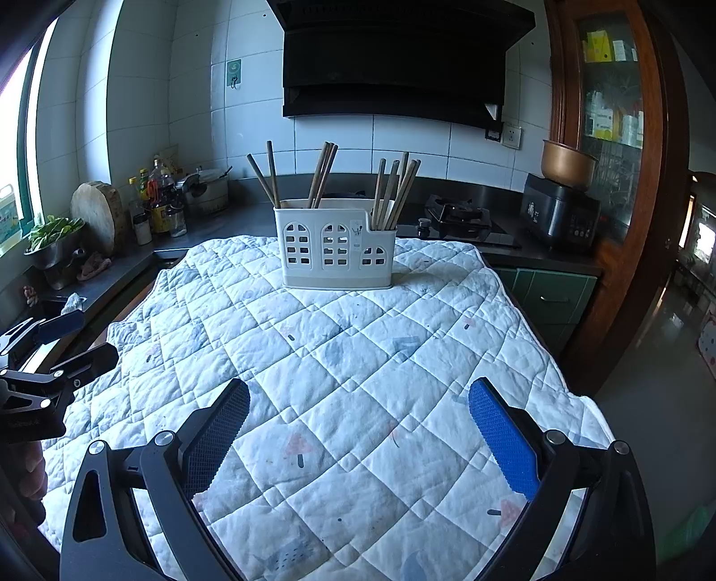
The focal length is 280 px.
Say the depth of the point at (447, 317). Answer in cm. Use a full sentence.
From the viewpoint of this photo, the point at (447, 317) is 41.0cm away.
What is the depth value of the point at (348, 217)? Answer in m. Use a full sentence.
The distance from the camera to the point at (348, 217) is 0.400m.
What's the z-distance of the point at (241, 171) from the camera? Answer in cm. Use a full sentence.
The estimated depth of the point at (241, 171) from the camera is 107.2cm.
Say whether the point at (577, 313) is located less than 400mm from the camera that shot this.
no
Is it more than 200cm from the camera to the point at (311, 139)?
no
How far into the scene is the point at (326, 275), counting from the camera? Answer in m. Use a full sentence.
The point at (326, 275) sits 0.461m from the camera.
